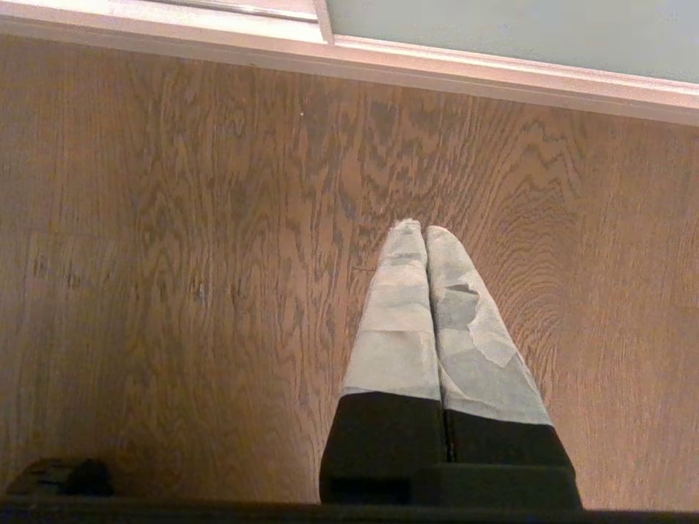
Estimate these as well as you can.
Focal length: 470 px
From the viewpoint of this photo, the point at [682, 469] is 55 cm away.
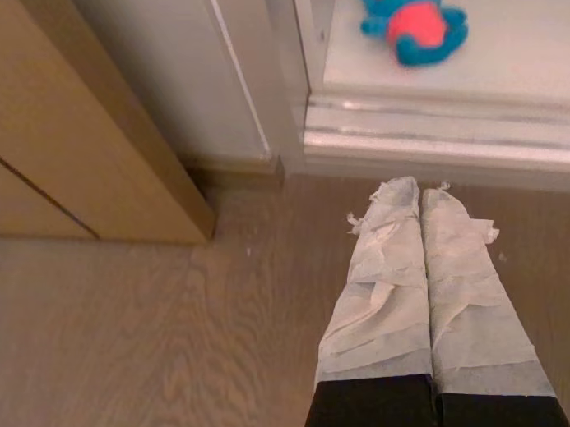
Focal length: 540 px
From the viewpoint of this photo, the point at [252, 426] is 65 cm away.
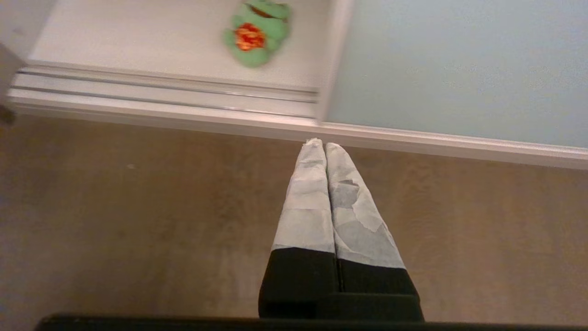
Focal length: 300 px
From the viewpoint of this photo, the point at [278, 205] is 67 cm away.
